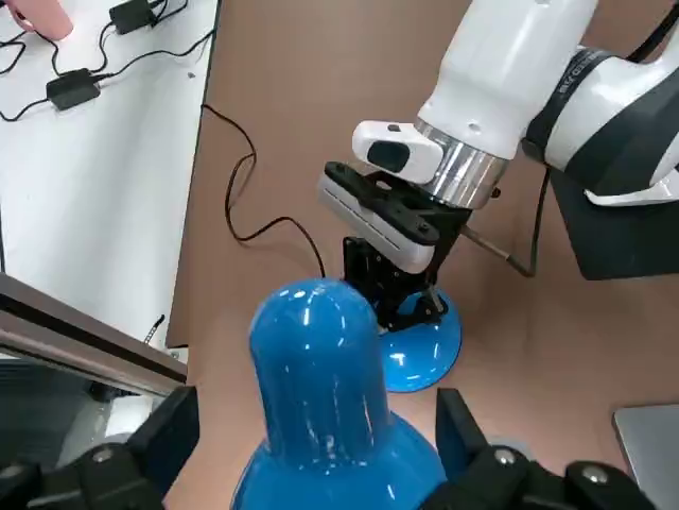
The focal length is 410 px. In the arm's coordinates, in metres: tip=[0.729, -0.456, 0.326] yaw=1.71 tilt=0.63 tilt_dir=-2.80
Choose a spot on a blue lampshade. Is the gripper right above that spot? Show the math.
Blue lampshade: at (319, 381)
Going straight down, the gripper lands at: (319, 394)
Offset right in the picture: about 0.002 m
Offset up in the picture: about 0.003 m
Picture right, in the arm's axes = (cos(yaw), sin(yaw)) = (cos(1.71), sin(1.71)) = (-0.139, 0.990)
Picture up, in the arm's axes = (-sin(yaw), cos(yaw)) = (-0.990, -0.139)
Move = offset right * picture right + offset up * picture up = 0.002 * (-0.139, 0.990) + 0.003 * (-0.990, -0.139) = (-0.003, 0.002) m
Goal = tip + move = (0.729, -0.456) + (-0.003, 0.002) = (0.726, -0.454) m
Length of the move = sqrt((-0.003)^2 + 0.002^2) = 0.004 m
Lined up (within 0.02 m)? 0.004 < 0.02, so yes
